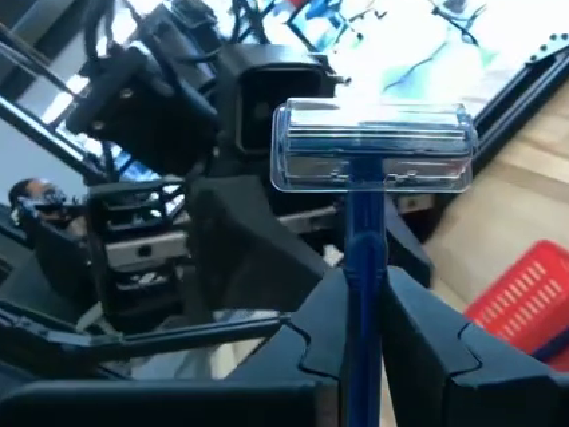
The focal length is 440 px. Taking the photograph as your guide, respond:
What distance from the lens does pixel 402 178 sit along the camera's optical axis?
0.289ft

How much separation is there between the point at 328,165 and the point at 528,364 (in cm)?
5.0

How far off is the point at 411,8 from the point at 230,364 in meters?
3.586

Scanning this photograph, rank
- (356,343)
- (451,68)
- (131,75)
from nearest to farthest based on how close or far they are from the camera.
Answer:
(356,343) < (131,75) < (451,68)

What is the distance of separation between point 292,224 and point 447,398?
157mm

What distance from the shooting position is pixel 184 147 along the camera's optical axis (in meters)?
0.264

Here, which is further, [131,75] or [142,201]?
[131,75]

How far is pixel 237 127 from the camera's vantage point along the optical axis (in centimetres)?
21.1

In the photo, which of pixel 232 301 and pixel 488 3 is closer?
pixel 232 301

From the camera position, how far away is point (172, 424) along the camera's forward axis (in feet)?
0.117

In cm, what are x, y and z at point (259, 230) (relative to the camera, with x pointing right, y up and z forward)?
(-0.9, -0.7, 16.8)

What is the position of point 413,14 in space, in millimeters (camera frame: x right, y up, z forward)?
(1046, 1622, 3458)

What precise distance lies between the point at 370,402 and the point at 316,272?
61 mm

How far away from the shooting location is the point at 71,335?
52.9 centimetres

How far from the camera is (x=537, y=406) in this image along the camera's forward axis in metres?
0.037

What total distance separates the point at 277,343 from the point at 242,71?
0.154 meters

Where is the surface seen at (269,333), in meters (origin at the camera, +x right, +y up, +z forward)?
(-0.017, -0.153, 0.557)

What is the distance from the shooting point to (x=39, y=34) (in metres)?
3.591

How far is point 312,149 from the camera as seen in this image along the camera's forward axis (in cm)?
8.6

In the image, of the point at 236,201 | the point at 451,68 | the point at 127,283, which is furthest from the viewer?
the point at 451,68

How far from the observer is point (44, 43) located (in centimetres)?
359.9

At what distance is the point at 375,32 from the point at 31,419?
4.095 m

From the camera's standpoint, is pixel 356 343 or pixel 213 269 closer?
pixel 356 343
